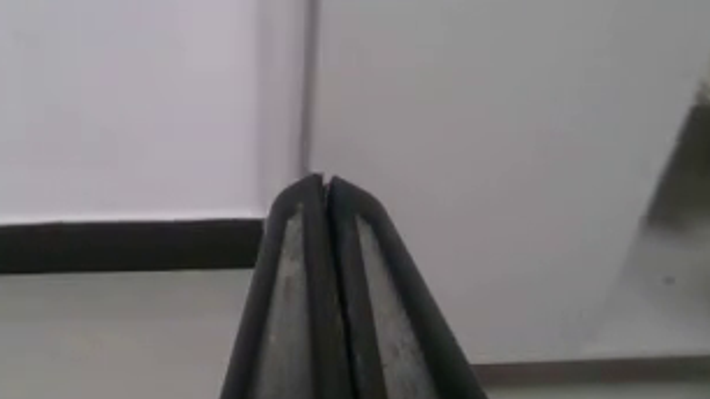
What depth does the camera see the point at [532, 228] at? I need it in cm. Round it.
60 centimeters.

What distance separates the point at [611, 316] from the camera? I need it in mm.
747 millimeters.

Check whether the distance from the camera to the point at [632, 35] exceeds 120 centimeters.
Nope.

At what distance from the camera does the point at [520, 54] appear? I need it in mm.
502 millimeters.

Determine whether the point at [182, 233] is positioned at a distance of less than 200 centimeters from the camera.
Yep.

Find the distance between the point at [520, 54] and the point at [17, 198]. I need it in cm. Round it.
60 centimeters.

